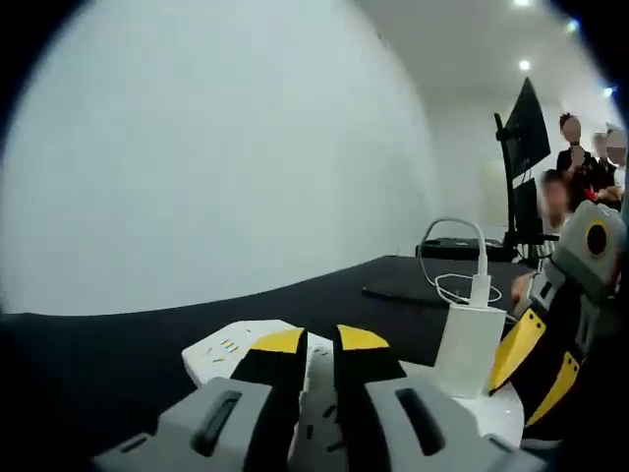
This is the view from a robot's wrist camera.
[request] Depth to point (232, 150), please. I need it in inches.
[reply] about 12.0 inches
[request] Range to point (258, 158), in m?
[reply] about 0.348 meters
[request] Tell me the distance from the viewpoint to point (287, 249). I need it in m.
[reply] about 0.411 meters
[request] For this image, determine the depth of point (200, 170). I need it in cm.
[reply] about 26.6 centimeters
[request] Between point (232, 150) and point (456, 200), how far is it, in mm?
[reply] about 2410 millimeters
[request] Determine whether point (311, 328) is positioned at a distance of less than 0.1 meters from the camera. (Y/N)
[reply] N
